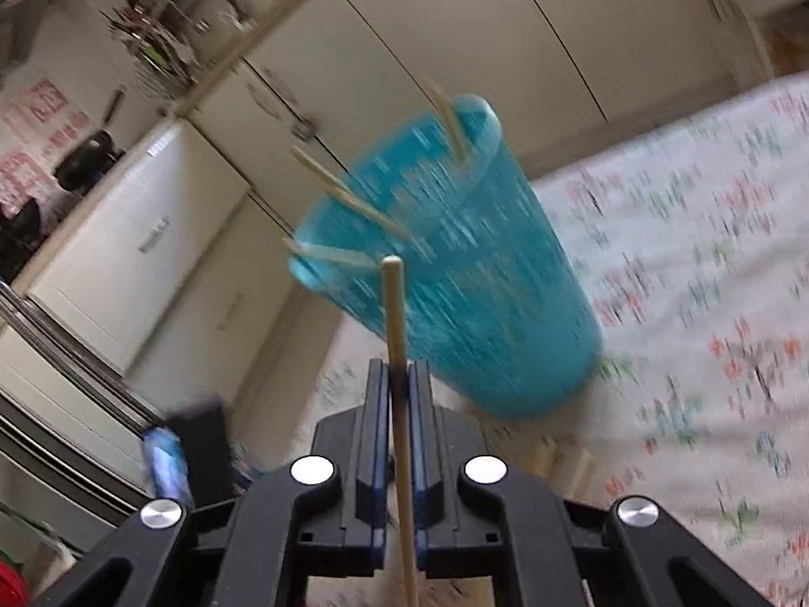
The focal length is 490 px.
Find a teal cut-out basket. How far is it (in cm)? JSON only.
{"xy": [502, 322], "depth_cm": 23.0}
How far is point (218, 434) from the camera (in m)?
0.224
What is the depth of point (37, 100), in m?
1.510
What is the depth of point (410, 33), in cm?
107.9
